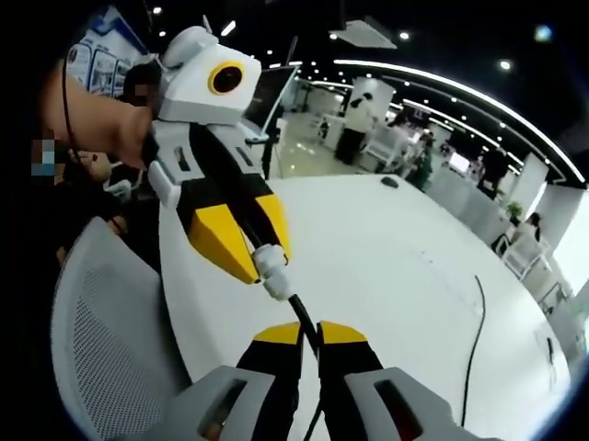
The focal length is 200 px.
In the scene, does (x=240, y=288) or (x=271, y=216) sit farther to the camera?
(x=240, y=288)

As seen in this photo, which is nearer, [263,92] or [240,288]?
[240,288]

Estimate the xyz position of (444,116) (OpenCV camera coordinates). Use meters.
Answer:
(4.030, -3.178, 3.718)

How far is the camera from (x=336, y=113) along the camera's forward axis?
4684mm

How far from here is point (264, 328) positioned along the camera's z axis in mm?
259

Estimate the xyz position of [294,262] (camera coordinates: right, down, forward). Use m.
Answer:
(-0.017, 0.067, 0.379)

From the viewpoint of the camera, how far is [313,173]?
279.9 cm

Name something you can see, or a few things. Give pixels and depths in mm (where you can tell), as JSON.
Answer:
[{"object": "thin black cable", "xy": [302, 314]}, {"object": "gland", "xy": [273, 266], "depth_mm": 110}]

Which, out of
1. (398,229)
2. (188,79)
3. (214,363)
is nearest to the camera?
(188,79)

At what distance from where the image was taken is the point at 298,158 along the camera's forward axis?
317.2cm

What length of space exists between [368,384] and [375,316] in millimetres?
306

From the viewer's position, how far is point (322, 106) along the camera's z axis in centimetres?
470.7

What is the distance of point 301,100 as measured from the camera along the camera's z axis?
4.779 m

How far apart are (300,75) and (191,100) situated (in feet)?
20.205

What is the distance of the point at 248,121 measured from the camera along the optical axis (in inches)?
23.25

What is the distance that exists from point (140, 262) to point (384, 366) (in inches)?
17.12

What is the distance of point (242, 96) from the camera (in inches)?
5.01

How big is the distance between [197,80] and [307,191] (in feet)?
1.795
